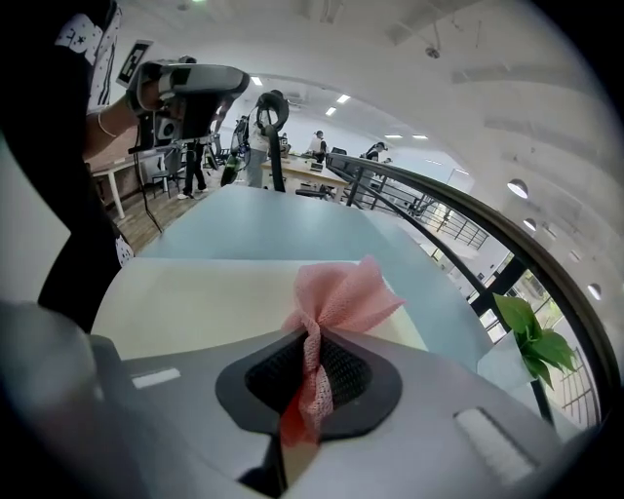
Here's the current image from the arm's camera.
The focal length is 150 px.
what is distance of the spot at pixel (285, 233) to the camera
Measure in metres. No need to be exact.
I'd say 0.34 metres.

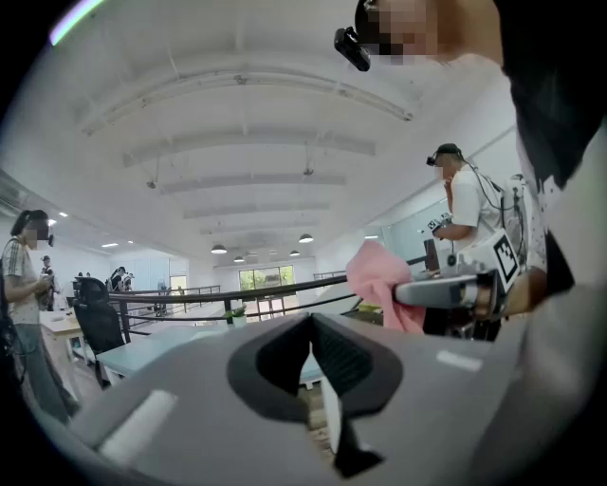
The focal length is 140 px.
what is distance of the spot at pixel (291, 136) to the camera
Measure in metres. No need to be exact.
I'd say 2.48 metres.

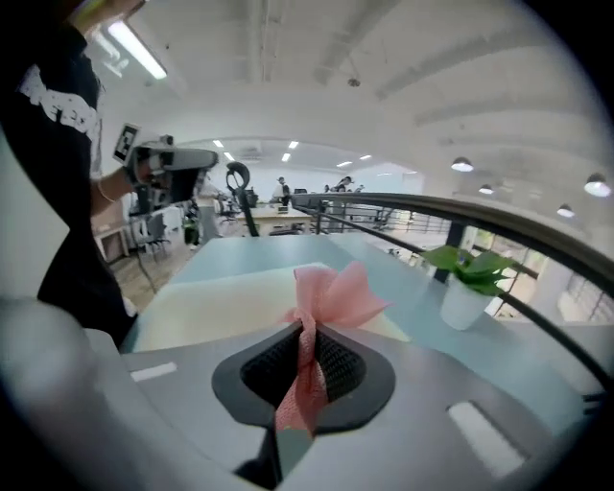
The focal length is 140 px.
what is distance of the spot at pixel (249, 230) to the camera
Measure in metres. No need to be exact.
I'd say 0.74 metres.

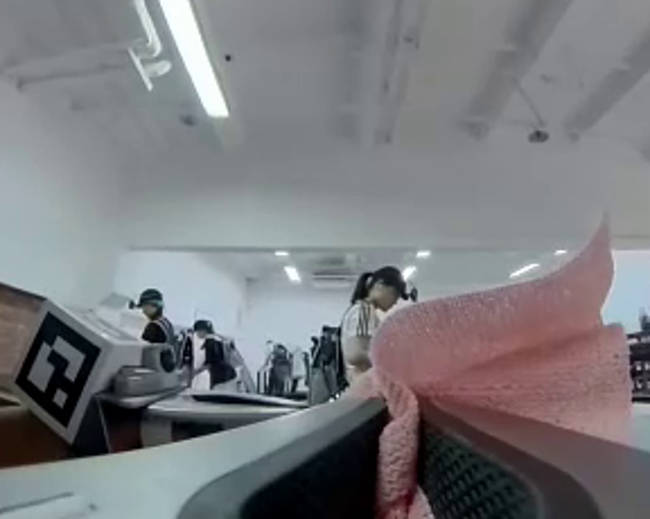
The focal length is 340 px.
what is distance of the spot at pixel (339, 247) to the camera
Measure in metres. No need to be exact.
I'd say 3.60 metres.

